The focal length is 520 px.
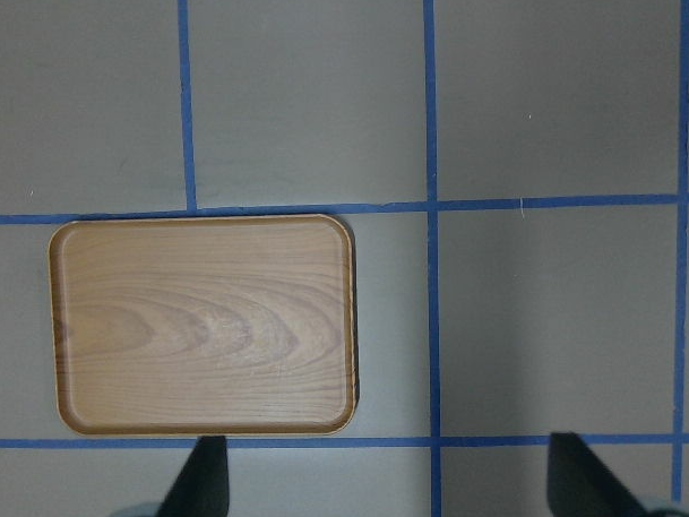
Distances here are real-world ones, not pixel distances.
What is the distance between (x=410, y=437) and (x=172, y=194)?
0.347 m

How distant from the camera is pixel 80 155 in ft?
1.753

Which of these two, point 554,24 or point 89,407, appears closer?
point 554,24

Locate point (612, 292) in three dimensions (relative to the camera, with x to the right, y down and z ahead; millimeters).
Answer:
(265, 34, 517)

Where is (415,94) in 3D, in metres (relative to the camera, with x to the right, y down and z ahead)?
(0.070, -0.161, 0.513)

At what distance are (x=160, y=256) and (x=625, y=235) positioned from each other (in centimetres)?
46.5

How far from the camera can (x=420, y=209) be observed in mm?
521

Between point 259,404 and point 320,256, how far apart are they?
16.6 centimetres

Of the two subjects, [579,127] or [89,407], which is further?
[89,407]

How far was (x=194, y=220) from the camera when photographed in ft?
1.746

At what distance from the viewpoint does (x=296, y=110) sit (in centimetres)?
52.0

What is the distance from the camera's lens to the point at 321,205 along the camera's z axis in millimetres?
526

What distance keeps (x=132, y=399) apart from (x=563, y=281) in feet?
1.500

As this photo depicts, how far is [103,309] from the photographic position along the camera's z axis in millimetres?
542

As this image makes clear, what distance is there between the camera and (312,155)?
52.3 cm

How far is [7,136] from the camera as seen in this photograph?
536 millimetres

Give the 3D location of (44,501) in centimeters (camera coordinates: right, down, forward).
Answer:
(-32.3, 26.2, 56.3)

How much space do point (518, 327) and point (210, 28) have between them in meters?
0.428

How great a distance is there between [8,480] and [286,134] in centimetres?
47.7

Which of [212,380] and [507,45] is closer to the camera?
[507,45]

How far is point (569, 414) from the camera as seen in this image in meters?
0.528
